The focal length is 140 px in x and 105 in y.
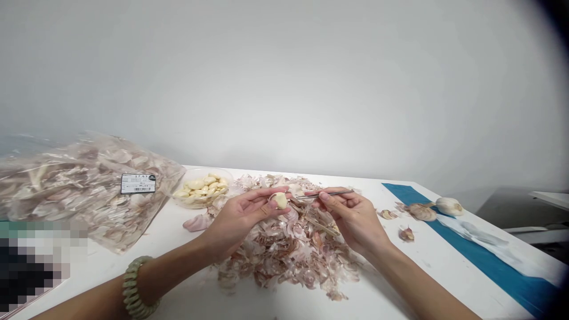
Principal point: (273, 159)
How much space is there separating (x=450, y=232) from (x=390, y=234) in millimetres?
160

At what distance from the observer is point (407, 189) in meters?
0.502

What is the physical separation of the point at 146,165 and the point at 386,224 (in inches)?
21.78

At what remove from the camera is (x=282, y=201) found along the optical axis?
0.200 meters

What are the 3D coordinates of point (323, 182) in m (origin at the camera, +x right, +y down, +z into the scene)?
(0.167, 0.104, 0.468)

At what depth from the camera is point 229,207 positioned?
188mm

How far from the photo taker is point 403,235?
11.44 inches

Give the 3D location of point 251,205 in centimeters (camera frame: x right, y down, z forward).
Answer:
(-3.3, 9.4, 21.5)

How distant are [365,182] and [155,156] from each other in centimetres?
63.8

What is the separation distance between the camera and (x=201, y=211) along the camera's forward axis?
29.0cm

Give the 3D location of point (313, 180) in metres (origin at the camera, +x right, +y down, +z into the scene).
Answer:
(0.136, 0.094, 0.478)

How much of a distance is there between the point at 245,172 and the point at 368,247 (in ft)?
1.210

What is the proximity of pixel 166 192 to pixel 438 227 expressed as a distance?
2.079 feet

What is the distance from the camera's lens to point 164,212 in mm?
287

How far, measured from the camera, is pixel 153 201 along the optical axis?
25.9 cm

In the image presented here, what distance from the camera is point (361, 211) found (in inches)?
7.48

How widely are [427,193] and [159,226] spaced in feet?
2.627

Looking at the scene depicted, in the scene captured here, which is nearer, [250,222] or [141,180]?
[250,222]

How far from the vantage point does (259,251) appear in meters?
0.203
